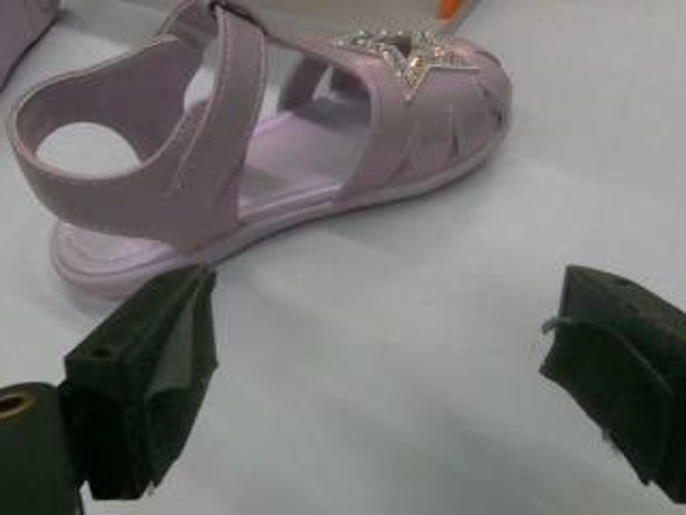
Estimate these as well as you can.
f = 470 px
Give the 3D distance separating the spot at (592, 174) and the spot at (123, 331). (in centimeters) The distance is about 18.4 centimetres.
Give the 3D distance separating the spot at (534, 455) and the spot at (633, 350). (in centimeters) The distance is about 6.3 centimetres.
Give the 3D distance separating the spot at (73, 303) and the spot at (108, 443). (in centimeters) The distance is about 11.8 centimetres.
